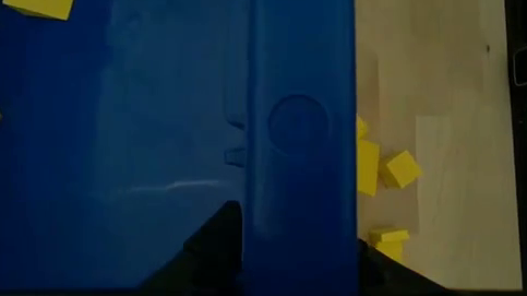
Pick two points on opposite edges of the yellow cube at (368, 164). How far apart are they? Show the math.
True size ≈ 5.9 cm
Edge pixels: (368, 141), (368, 194)
Size in the image = 194 - 141 = 53 px
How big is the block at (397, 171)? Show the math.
True size ≈ 3.9 cm
Edge pixels: (382, 179), (416, 162)
Size in the image = √((416 - 382)² + (179 - 162)²) = 38 px
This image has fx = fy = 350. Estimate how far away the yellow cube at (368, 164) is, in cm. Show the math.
Depth = focal length × true size / size in the image = 350 × 5.9 / 53 = 39.0 cm
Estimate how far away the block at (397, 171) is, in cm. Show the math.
Depth = focal length × true size / size in the image = 350 × 3.9 / 38 = 35.9 cm
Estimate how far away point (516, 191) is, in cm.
40.8
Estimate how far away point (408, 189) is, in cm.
40.6
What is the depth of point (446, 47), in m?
0.428
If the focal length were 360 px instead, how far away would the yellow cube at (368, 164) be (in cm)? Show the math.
Depth = focal length × true size / size in the image = 360 × 5.9 / 53 = 40.1 cm
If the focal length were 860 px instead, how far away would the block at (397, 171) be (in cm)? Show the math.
Depth = focal length × true size / size in the image = 860 × 3.9 / 38 = 88.3 cm
